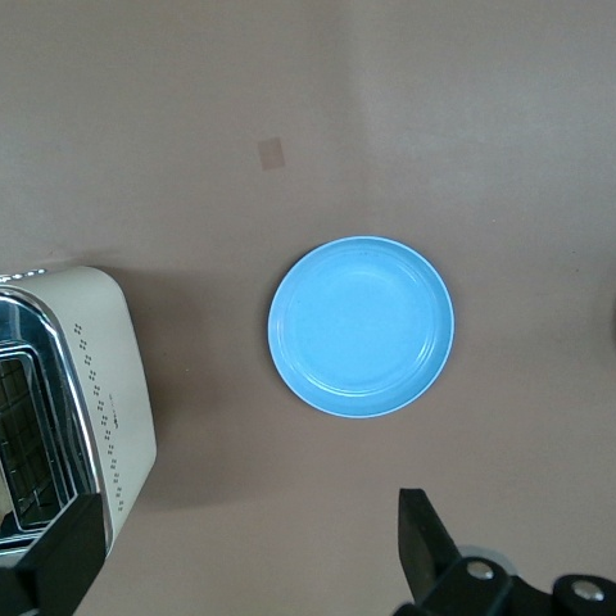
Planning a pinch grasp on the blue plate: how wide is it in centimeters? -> 19.8 centimeters
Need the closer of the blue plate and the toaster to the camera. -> the toaster
